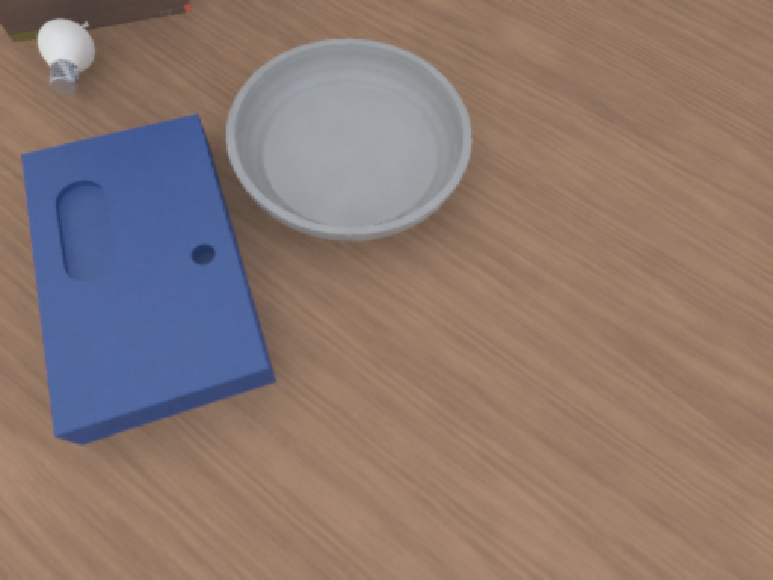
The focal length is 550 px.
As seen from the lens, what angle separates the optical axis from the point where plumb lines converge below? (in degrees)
24°
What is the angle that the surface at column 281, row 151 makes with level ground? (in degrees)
0°
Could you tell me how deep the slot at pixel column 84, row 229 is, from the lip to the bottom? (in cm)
0.4 centimetres
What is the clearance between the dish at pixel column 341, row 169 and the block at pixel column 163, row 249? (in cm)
0.8 centimetres
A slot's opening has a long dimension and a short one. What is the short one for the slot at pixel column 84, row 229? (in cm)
2.0 centimetres
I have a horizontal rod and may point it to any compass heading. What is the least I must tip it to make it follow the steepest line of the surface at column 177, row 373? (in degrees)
0°
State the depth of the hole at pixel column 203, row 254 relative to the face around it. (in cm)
0.7 centimetres
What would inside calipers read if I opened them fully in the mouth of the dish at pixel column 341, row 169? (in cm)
10.6 centimetres
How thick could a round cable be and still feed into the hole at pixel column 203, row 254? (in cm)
1.0 centimetres
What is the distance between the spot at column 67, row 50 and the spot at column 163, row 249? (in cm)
12.7 centimetres
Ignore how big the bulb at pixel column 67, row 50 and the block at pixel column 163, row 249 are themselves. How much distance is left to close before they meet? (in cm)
4.2 centimetres
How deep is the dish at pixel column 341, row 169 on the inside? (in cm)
1.8 centimetres
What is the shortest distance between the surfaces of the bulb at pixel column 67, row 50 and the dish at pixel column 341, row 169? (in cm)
8.2 centimetres
